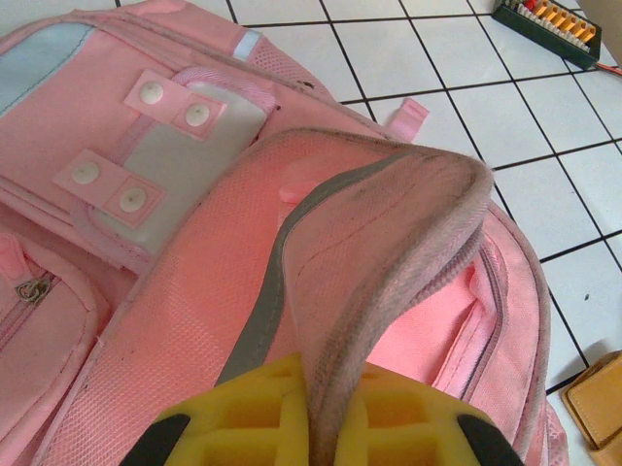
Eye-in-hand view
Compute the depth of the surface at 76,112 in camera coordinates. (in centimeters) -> 22.6 centimeters.
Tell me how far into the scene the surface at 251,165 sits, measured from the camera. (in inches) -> 7.6 inches.
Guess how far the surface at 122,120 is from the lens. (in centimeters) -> 22.8 centimeters.
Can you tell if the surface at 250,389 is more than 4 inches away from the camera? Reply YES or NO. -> NO.
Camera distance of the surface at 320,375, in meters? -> 0.066 meters.
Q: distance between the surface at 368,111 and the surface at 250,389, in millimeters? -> 339 millimeters.
